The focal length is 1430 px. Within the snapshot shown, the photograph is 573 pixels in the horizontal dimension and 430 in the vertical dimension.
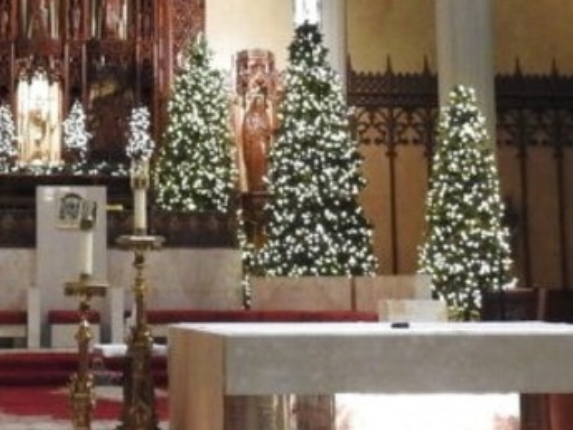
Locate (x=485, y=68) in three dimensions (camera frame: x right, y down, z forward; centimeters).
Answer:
(258, -194, 1947)

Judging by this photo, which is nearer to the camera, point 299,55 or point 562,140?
point 299,55

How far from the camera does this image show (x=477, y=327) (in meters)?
5.89

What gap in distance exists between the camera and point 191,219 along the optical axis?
18.2m

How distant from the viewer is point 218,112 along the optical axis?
2271 centimetres

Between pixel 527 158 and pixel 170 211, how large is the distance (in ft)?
32.5

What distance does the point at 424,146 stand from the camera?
27.6 metres

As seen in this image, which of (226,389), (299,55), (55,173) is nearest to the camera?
(226,389)

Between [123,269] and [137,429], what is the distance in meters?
10.6

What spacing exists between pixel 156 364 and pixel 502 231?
5669 millimetres

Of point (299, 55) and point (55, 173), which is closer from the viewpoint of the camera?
point (299, 55)

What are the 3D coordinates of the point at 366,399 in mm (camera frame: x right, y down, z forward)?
(293, 707, 5733)

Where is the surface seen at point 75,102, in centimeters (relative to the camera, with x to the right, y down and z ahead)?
(-376, -201, 2543)

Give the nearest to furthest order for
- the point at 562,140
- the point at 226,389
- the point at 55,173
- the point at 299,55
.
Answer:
the point at 226,389 < the point at 299,55 < the point at 55,173 < the point at 562,140

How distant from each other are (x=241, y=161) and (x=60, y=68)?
3836 millimetres

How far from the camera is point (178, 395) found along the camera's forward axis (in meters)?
6.37

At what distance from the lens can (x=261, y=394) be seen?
5.24 m

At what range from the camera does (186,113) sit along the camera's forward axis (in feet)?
74.4

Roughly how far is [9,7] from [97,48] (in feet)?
5.88

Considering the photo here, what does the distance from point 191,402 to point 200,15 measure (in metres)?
21.1

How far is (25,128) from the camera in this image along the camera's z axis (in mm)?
24786

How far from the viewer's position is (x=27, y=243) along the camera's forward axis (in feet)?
55.8
